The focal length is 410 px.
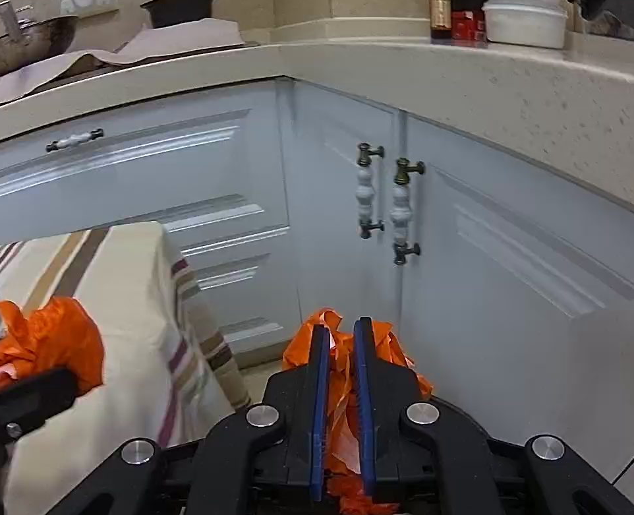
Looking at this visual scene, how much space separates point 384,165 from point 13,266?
0.465 m

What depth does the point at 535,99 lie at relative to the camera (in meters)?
0.190

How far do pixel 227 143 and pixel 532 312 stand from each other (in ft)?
2.042

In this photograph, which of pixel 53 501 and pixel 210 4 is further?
pixel 210 4

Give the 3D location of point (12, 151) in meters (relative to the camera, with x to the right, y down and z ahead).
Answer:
(-0.576, -0.187, 0.580)

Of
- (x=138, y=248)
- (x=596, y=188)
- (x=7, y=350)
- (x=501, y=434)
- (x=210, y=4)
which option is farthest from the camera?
(x=210, y=4)

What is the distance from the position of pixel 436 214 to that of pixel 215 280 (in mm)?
605

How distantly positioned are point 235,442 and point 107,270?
1.172ft

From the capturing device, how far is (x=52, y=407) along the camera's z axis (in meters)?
0.120

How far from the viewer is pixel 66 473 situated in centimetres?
17.7

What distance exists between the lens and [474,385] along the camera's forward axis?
381mm

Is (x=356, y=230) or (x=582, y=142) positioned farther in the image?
(x=356, y=230)

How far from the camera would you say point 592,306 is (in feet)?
0.718

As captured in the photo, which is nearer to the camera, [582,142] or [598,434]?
[582,142]

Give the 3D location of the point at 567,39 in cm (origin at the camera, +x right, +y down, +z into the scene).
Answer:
(51.3, -44.6, 62.8)

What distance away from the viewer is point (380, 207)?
0.478 meters

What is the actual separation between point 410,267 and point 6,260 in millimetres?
510

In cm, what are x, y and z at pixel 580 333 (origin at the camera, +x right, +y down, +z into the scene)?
(18.1, 5.5, 23.3)

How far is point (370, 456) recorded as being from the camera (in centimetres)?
7.3

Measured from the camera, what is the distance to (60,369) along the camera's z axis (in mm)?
126

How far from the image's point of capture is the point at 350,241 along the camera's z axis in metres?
0.625

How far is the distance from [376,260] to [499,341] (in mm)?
245

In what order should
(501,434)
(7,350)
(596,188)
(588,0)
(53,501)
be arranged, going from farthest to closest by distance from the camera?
(588,0)
(501,434)
(596,188)
(53,501)
(7,350)
